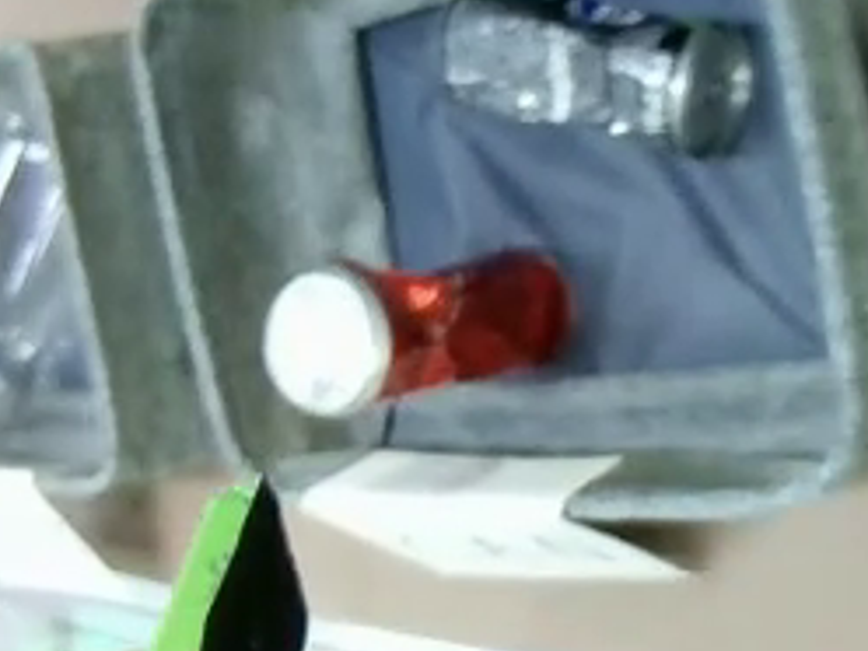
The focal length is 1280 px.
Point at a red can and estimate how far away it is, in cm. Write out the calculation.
Pixel: (355, 334)
Edge pixels: (413, 273), (420, 391)
Size in the image = √((420 - 413)² + (391 - 273)²) = 118 px
Actual size ≈ 4.2 cm
Depth = focal length · actual size / size in the image = 1280 · 4.2 / 118 = 45.6 cm
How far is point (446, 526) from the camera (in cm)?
46.4
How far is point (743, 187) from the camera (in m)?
0.474
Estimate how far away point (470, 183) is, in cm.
54.2
